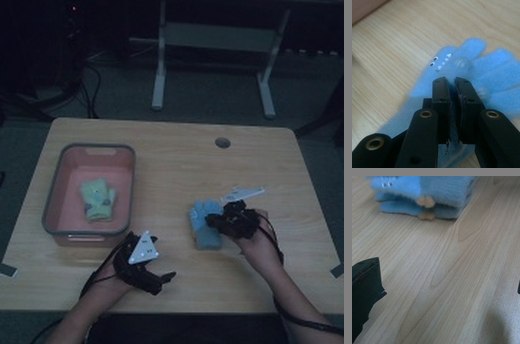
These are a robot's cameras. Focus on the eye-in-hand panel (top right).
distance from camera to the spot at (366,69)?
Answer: Roughly 18.7 centimeters from the viewpoint.
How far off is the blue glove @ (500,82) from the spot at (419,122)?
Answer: About 11.4 centimeters.
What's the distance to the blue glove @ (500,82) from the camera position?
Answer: Somewhere near 15.2 centimeters.
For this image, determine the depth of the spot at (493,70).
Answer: 16.2 centimeters.
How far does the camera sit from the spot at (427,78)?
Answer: 16.8 centimeters from the camera.
